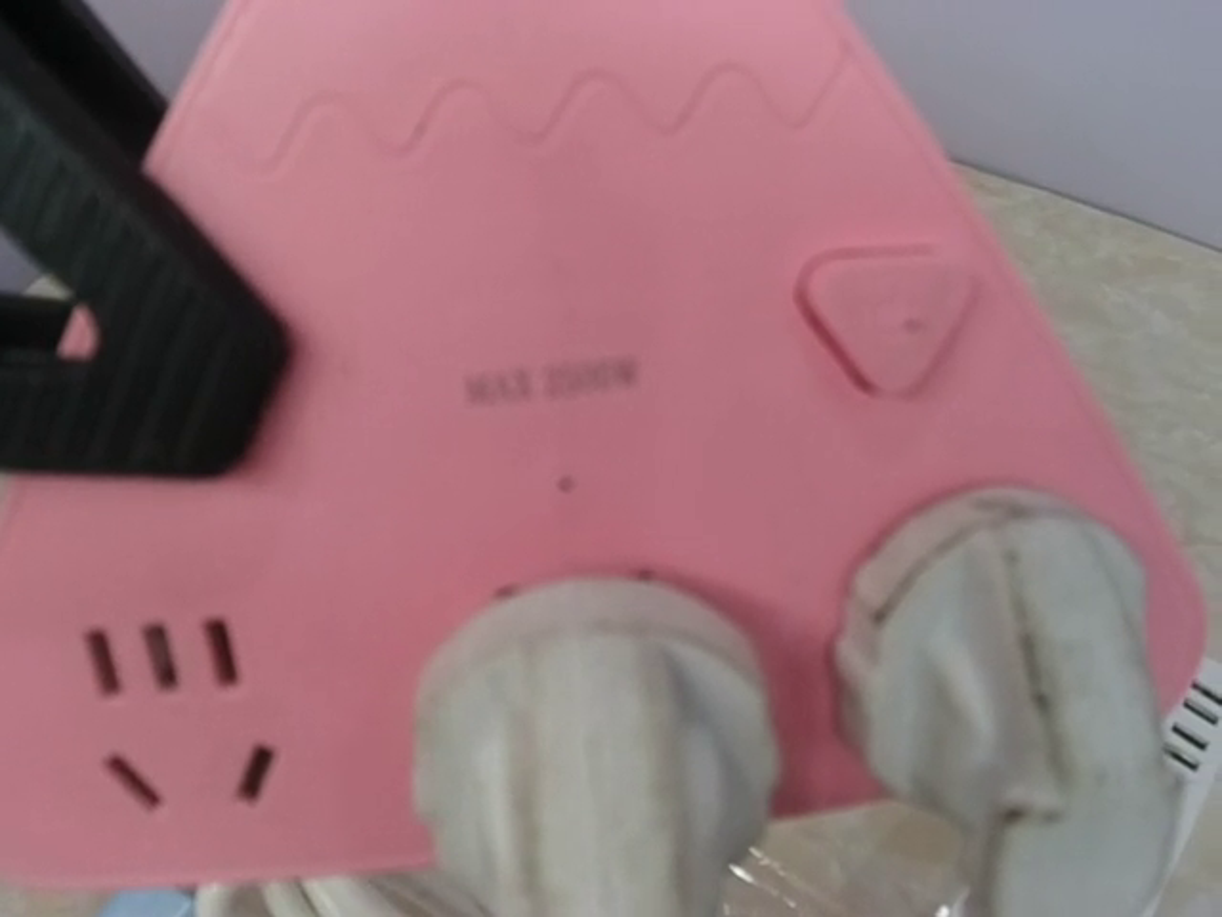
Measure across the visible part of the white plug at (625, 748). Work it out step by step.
Actual size ~ 3.2 cm
Endpoints: (419, 748), (774, 748)
Size in pixels = 774 - 419 = 355 px
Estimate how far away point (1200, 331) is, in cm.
43.8
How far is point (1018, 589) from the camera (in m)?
0.081
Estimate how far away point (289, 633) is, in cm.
8.9
